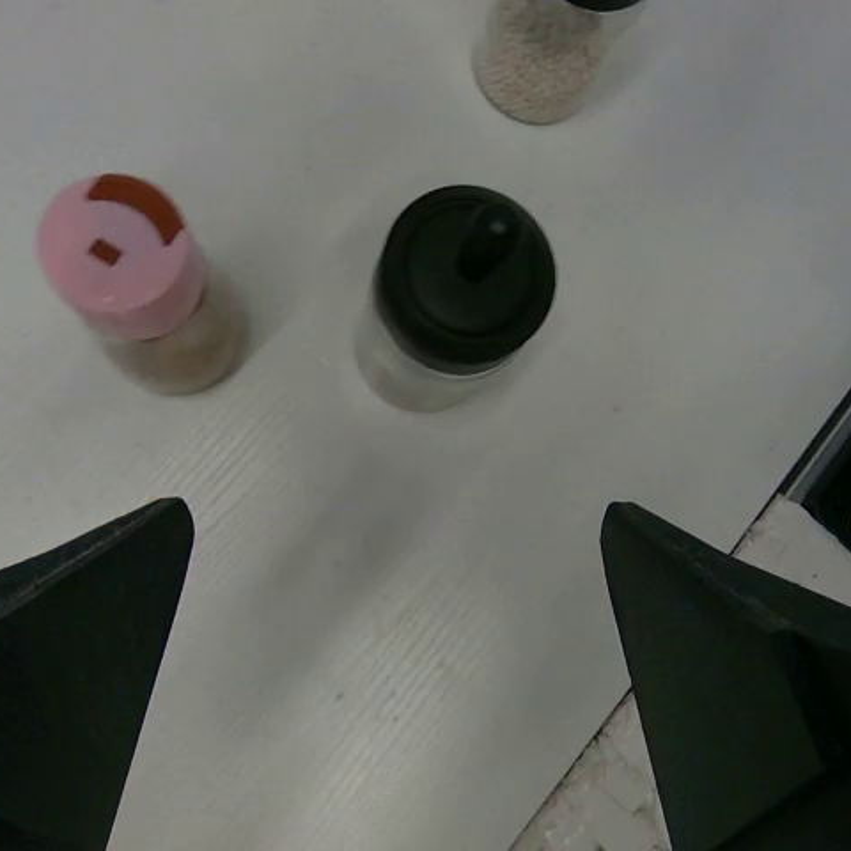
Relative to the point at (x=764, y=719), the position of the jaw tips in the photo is higher.
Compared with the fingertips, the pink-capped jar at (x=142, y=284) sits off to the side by 8.3 cm to the left.
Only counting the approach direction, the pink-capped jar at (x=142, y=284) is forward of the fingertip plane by 9.4 cm.
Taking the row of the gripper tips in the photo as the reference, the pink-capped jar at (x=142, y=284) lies above it.
